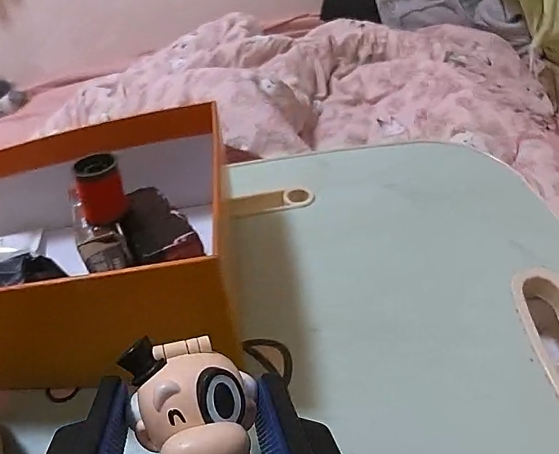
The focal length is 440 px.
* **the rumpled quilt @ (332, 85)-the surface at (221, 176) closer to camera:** The surface at (221, 176).
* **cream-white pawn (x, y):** Not visible.
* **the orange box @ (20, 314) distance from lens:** 13.0cm.
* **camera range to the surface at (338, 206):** 25.7cm.
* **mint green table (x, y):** (387, 304)
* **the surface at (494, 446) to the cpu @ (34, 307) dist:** Can't see any cpu.
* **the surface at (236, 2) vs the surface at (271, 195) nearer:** The surface at (271, 195).
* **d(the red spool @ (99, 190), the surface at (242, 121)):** 38.2cm.
